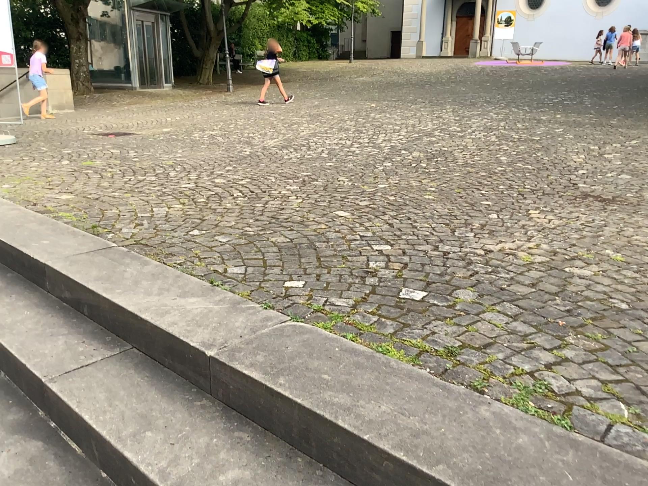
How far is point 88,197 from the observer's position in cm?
382

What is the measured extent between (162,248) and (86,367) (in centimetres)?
95

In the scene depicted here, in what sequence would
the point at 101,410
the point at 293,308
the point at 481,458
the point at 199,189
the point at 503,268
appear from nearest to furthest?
the point at 481,458 → the point at 101,410 → the point at 293,308 → the point at 503,268 → the point at 199,189

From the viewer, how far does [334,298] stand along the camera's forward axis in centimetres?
212

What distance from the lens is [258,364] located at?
1576mm

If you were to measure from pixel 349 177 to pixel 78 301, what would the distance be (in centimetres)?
265

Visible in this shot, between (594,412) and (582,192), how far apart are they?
11.1 feet

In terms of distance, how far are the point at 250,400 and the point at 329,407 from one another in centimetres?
28

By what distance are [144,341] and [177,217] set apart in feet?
4.91

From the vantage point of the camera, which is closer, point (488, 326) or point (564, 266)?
point (488, 326)

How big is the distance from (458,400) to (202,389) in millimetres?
796

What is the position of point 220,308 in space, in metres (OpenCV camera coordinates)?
(-0.36, 0.24, 1.98)

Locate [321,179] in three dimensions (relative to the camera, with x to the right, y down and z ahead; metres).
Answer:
(0.02, -0.52, 4.39)

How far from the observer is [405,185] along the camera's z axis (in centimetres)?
429

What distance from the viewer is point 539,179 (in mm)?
4652

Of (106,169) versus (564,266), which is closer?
(564,266)

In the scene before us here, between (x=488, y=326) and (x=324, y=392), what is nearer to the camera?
(x=324, y=392)

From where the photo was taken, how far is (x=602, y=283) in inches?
91.7

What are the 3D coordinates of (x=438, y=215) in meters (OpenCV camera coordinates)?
(0.77, -0.18, 3.46)

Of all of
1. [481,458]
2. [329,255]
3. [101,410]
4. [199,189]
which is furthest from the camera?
[199,189]

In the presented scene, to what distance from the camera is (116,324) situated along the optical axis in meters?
2.07

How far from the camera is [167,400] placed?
1.66m

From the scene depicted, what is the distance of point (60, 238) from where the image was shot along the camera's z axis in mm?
2803
